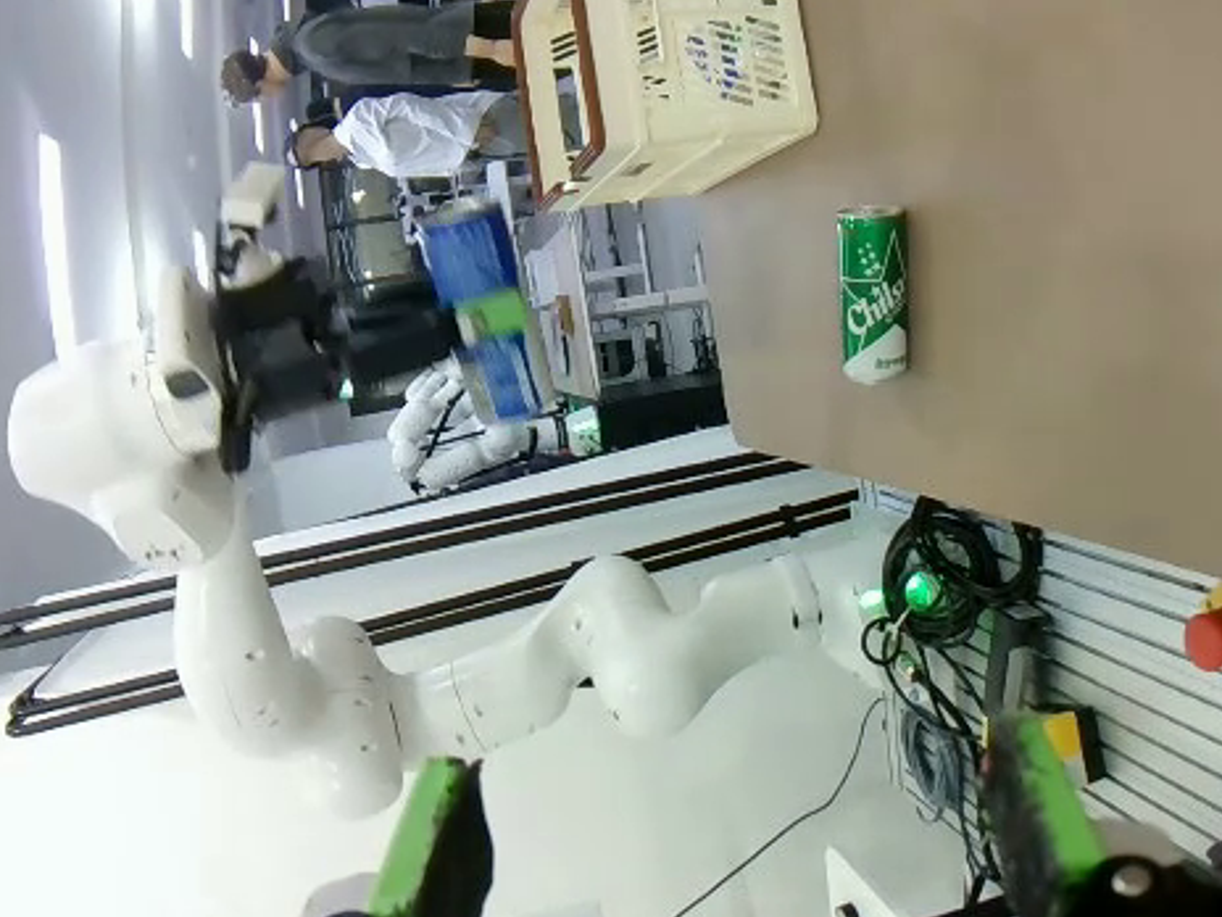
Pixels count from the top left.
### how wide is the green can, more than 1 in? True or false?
True

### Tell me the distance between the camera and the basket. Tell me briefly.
The camera is separated from the basket by 29.4 in.

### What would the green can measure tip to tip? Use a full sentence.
The longest side of the green can is approximately 5.3 in.

